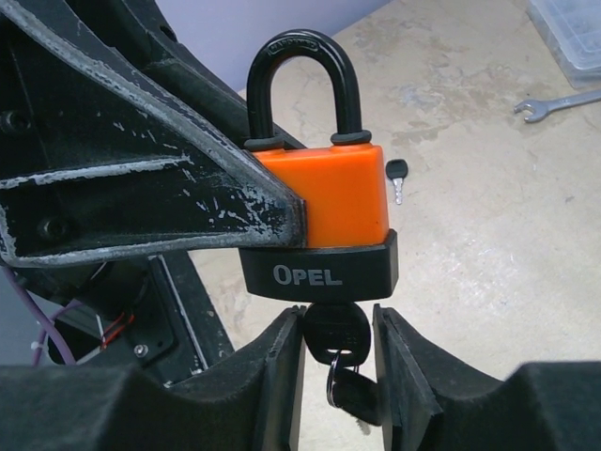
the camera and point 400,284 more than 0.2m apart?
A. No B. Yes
B
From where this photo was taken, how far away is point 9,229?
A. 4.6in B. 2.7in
A
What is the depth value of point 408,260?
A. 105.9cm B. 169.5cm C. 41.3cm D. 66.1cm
C
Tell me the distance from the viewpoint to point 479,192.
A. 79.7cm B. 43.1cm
B
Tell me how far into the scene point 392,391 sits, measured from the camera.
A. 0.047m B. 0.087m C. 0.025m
B
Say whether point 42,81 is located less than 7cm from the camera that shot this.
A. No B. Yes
A
